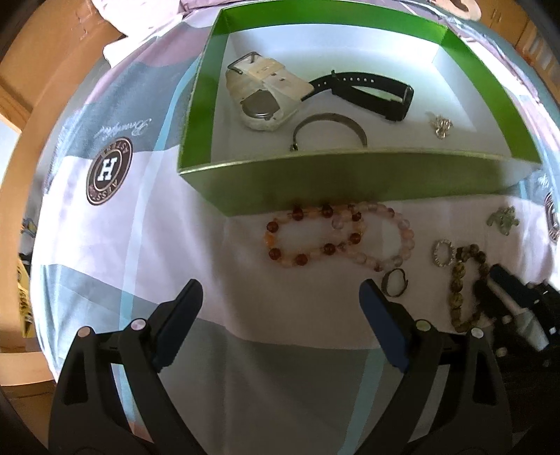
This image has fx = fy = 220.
I'd like the distance from the camera to the small silvery charm at (441, 125). [inches]
Answer:
5.8 inches.
Between the green box at (350, 178) and the bed at (104, 245), which is at greater depth?
Answer:
I'd go with the bed.
Need to know the nearer one: the round brown badge at (109, 170) or the spot at pixel (311, 389).
Answer:
The spot at pixel (311, 389) sits closer.
Depth reading at the spot at pixel (347, 264), in inches?
Answer:
I'd say 5.3 inches.
The spot at pixel (338, 331) — depth, in inches?
Answer:
I'd say 4.9 inches.
